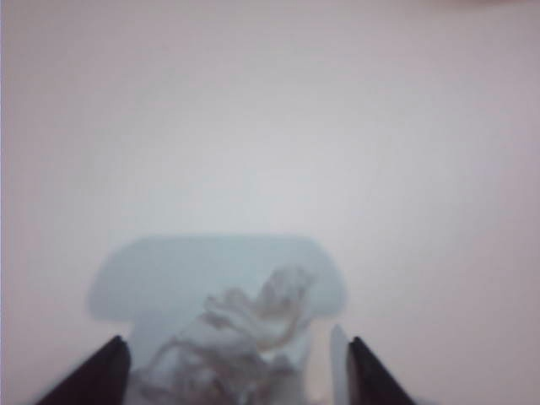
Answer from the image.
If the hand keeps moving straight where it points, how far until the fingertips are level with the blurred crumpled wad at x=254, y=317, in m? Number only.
0.023
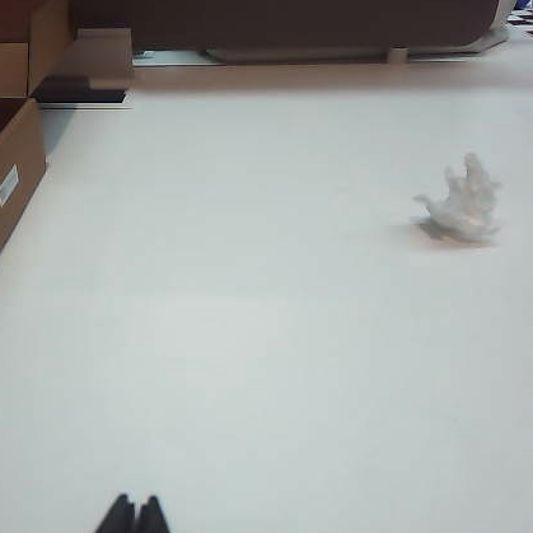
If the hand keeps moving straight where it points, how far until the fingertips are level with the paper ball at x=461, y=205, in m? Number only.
0.305
